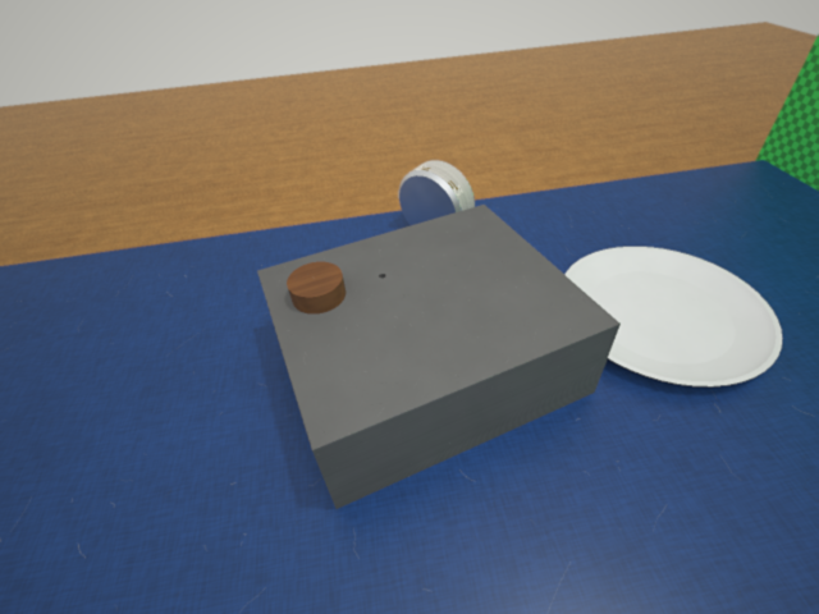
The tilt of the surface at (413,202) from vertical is 0 degrees.
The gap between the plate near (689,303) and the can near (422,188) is 4.7 inches.
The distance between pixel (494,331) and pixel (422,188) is 9.0 inches.
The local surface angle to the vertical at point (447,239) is 90 degrees.
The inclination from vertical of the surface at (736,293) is 68 degrees.
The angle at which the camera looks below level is 43 degrees.
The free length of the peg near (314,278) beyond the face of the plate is 0.7 inches.
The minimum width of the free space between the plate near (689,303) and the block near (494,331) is 0.8 inches.
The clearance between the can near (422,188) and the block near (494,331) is 1.5 inches.
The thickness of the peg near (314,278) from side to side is 1.6 inches.
